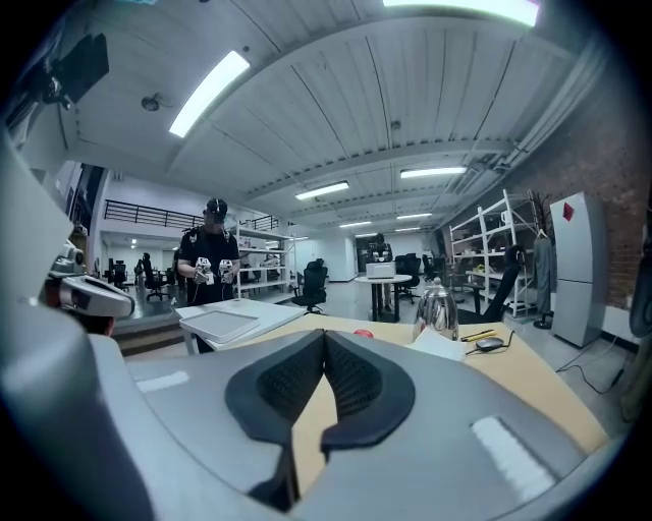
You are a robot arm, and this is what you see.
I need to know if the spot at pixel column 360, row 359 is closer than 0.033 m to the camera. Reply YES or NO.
NO
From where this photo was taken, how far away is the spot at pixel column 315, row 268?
3.05 m
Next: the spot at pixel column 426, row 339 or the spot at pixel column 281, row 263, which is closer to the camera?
the spot at pixel column 426, row 339
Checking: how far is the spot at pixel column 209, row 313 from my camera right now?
0.77 m
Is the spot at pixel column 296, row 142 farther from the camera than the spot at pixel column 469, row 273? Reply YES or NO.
NO
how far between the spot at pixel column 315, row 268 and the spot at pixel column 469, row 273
3.58 m
